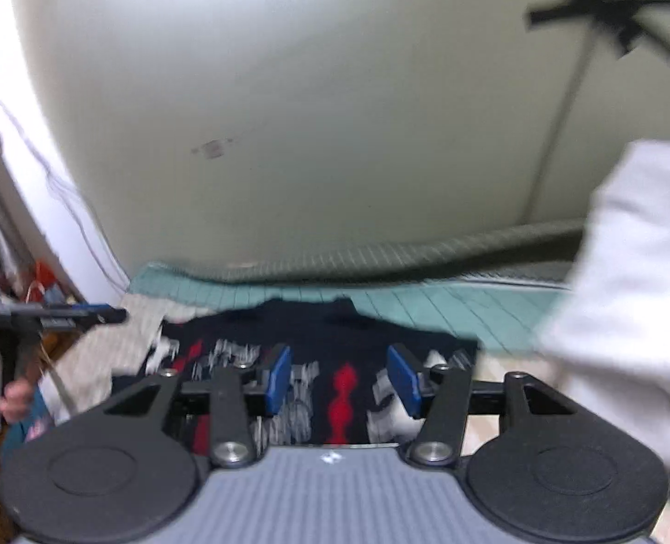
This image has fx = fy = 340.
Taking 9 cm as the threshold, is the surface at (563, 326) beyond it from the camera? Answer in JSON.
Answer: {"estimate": true}
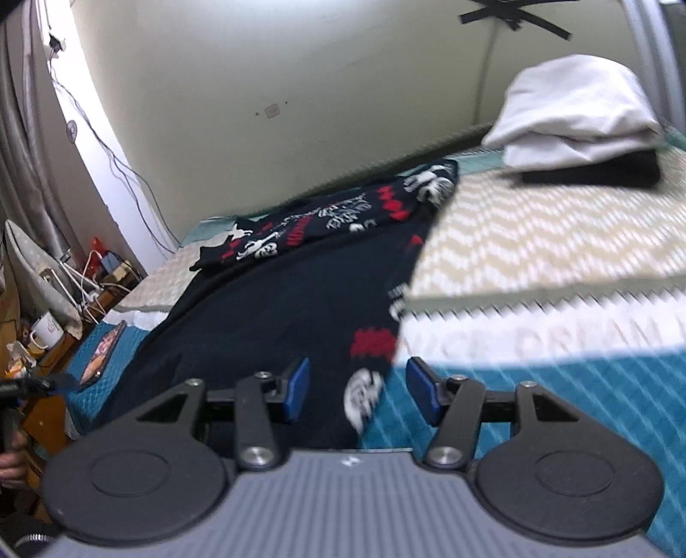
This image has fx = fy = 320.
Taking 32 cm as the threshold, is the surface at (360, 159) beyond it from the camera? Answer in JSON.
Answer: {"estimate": true}
